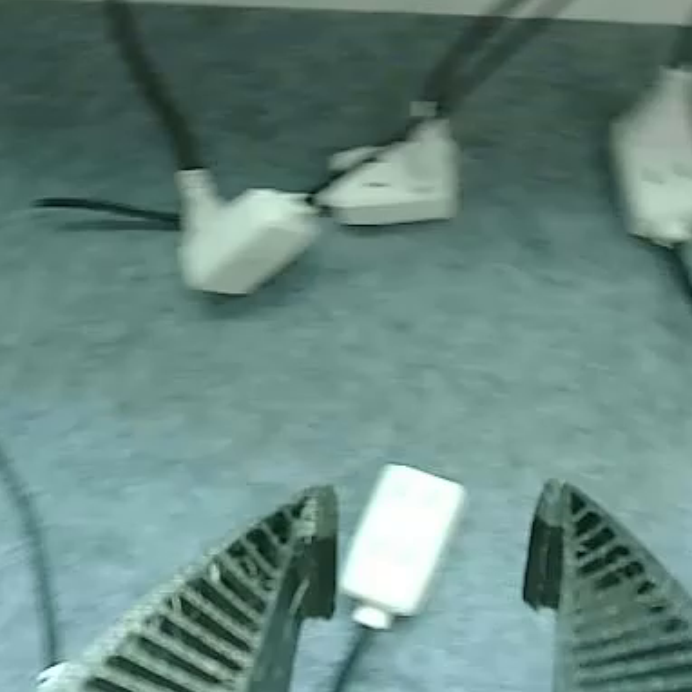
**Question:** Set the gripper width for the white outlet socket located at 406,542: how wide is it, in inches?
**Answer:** About 1.3in, judging by the image.

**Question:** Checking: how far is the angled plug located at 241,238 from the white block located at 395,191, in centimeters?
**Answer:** About 6.9cm apart.

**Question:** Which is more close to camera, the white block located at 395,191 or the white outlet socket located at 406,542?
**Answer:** It's the white outlet socket.

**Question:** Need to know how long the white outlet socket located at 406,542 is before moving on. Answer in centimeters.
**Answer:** close to 6.1cm

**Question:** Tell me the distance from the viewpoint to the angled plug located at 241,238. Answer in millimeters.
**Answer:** The camera is 341mm from the angled plug located at 241,238.

